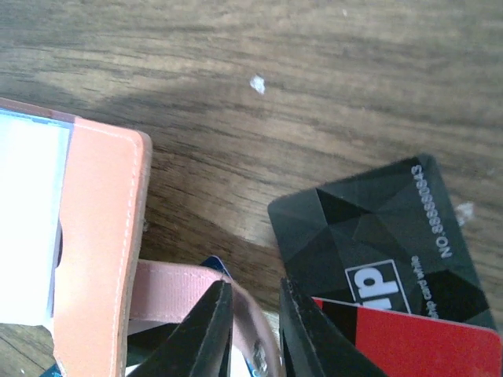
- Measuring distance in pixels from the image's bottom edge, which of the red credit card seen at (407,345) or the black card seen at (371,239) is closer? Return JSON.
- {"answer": "the red credit card"}
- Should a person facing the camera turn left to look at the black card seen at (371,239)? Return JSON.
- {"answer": "yes"}
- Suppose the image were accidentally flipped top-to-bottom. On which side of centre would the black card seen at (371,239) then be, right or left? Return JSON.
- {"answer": "right"}
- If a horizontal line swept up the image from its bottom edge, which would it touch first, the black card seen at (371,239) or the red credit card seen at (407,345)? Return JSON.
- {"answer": "the red credit card"}
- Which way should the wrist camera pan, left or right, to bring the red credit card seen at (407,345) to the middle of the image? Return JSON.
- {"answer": "right"}
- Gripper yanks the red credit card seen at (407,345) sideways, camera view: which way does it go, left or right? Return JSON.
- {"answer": "left"}
